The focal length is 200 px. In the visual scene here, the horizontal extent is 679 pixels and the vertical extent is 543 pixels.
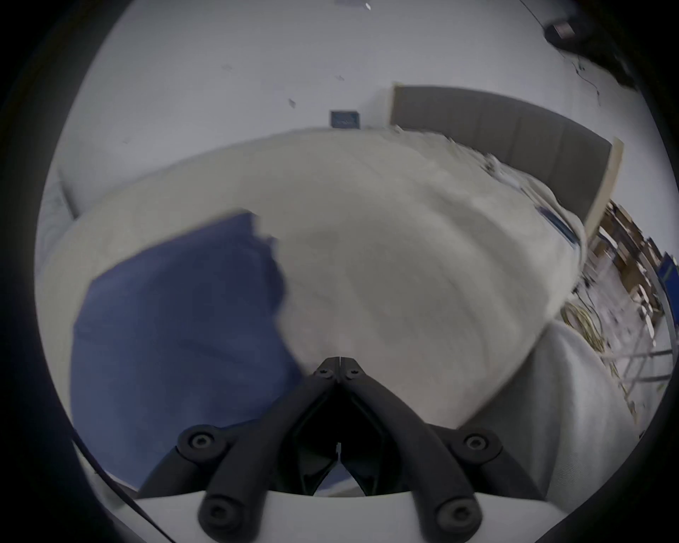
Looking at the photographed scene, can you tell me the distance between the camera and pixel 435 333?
0.433 ft

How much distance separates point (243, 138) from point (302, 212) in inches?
38.89

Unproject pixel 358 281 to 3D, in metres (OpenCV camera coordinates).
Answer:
(0.015, 0.007, 0.161)

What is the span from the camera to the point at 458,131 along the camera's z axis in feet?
1.867

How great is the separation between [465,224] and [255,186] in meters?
0.318

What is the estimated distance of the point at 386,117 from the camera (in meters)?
1.002

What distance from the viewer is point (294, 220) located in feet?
0.709

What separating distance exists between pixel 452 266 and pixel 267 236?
187 mm

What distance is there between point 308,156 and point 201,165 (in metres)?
0.336

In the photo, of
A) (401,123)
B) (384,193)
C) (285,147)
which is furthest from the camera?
(401,123)

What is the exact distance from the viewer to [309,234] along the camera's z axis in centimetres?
19.9

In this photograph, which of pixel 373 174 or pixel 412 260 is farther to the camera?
pixel 373 174

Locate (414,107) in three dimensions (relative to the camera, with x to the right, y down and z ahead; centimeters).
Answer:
(36.9, -81.7, 73.1)

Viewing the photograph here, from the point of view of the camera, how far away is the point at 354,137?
0.581 meters

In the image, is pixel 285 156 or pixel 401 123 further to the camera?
pixel 401 123

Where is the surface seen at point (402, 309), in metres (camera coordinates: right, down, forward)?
(0.047, 0.028, 0.145)

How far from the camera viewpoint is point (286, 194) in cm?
26.2

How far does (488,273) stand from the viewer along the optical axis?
0.172 m

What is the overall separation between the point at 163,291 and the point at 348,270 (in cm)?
18.1

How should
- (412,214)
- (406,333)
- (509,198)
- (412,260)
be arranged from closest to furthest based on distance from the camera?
1. (406,333)
2. (412,260)
3. (412,214)
4. (509,198)

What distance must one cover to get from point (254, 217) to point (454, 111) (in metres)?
0.870

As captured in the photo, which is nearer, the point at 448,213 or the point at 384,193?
the point at 448,213

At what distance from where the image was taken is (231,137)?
31.27 inches
